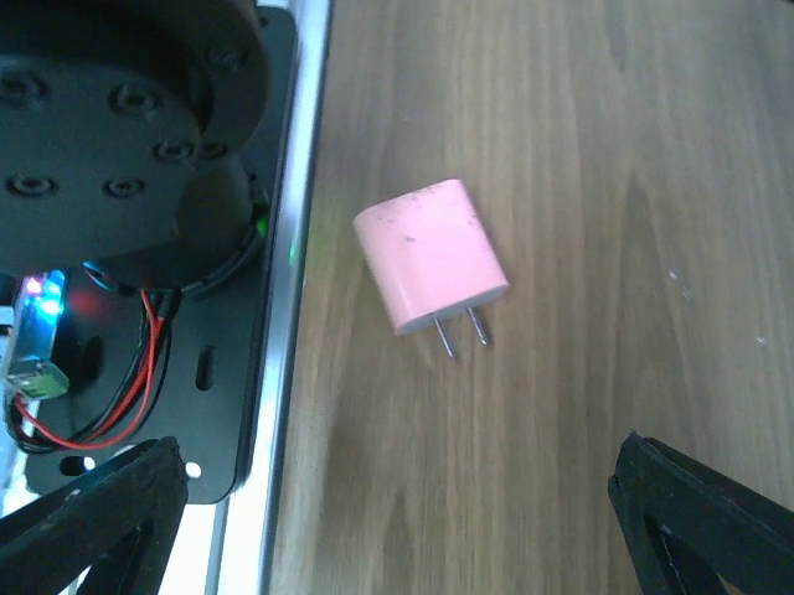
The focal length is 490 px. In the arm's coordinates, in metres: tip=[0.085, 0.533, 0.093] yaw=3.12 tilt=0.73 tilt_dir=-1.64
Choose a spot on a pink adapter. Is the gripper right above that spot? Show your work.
Pink adapter: at (431, 259)
Going straight down, the gripper lands at: (391, 452)
Error right in the picture: about 0.013 m
Error up in the picture: about 0.062 m
Picture right, in the arm's axes = (cos(yaw), sin(yaw)) = (cos(3.12), sin(3.12)) = (-1.000, 0.022)
Picture up, in the arm's axes = (-sin(yaw), cos(yaw)) = (-0.022, -1.000)
Move = error right * picture right + error up * picture up = 0.013 * (-1.000, 0.022) + 0.062 * (-0.022, -1.000) = (-0.014, -0.062) m
New position = tip + move = (0.085, 0.533) + (-0.014, -0.062) = (0.071, 0.471) m
Length of the move = sqrt((-0.014)^2 + (-0.062)^2) = 0.064 m
Lined up (within 0.02 m)? 0.064 >= 0.02, so no
